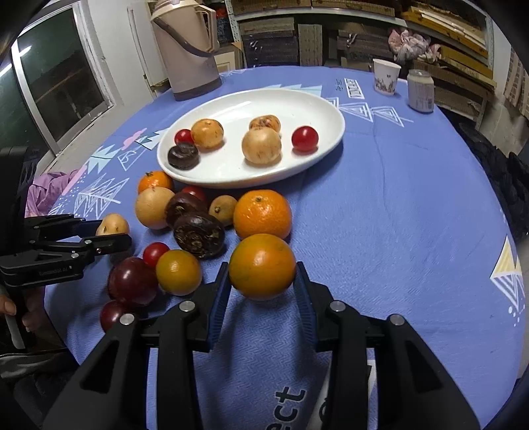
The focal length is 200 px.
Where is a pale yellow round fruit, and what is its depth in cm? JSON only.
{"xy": [261, 142], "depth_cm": 20.2}
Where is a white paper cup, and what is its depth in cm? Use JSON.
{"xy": [386, 70], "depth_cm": 30.5}
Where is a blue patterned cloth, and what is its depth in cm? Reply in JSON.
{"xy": [399, 220], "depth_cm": 16.1}
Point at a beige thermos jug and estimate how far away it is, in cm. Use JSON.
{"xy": [193, 67], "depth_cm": 42.5}
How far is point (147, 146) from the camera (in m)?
0.34
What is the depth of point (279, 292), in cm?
10.4
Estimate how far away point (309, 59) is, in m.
1.05
